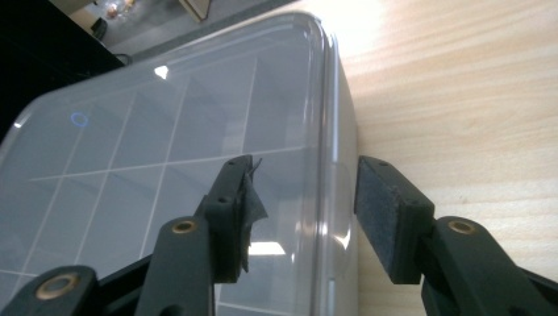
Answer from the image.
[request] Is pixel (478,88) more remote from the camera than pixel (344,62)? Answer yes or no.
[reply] No
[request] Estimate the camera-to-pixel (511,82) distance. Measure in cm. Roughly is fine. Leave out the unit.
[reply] 17
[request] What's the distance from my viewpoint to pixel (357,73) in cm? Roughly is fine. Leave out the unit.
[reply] 23
